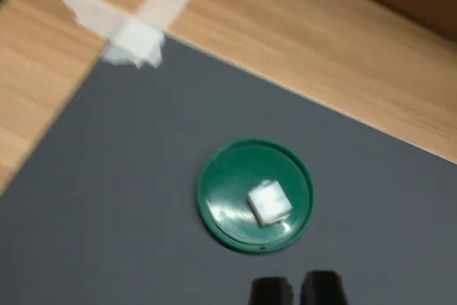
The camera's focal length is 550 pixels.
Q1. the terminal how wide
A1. 1.1 in.

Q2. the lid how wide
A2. 3.5 in.

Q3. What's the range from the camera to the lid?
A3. 16.2 in.

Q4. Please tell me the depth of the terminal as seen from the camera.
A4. 16.0 in.

